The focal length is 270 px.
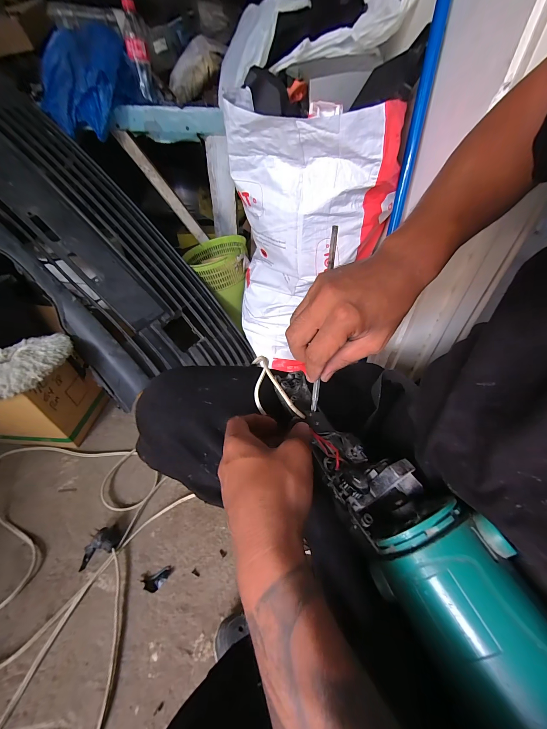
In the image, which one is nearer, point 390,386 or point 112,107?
point 390,386

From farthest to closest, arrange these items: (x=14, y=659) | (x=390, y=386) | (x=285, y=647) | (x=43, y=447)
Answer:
(x=43, y=447)
(x=14, y=659)
(x=390, y=386)
(x=285, y=647)

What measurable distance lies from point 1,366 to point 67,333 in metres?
0.138

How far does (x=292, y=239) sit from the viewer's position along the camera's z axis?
0.553 metres

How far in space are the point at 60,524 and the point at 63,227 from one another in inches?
26.19

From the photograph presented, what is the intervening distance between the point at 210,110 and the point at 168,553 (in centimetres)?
107.7

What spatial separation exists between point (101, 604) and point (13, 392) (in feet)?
1.367

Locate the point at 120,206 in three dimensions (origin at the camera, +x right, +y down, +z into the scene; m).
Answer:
(-0.411, -0.425, 0.721)

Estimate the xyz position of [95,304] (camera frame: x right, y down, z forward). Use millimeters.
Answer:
(-433, -147, 654)

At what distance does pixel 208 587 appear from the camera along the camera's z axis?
50.5 cm

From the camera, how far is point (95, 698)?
0.406m

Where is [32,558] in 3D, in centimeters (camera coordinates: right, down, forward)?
(-47.0, 37.9, 52.5)

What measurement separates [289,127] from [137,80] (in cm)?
60.3

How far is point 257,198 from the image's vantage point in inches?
21.33

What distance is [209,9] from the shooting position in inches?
27.85

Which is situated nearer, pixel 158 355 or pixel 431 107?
pixel 431 107

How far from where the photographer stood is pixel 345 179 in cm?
46.5

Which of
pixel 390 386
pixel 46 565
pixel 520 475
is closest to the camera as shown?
pixel 520 475

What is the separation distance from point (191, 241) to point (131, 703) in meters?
1.269

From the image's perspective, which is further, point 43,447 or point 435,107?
point 43,447

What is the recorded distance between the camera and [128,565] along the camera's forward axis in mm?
526

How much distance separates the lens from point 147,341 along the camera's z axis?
68.6 centimetres

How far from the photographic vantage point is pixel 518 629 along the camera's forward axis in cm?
15.3
